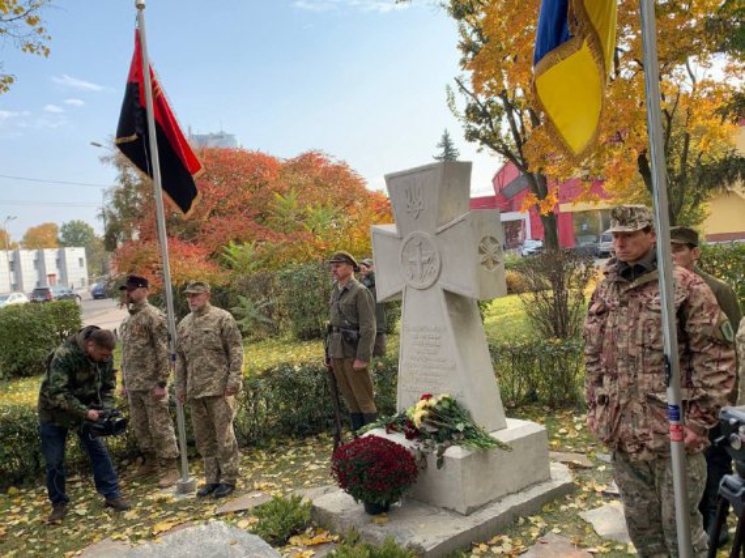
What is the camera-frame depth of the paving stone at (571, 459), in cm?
531.8
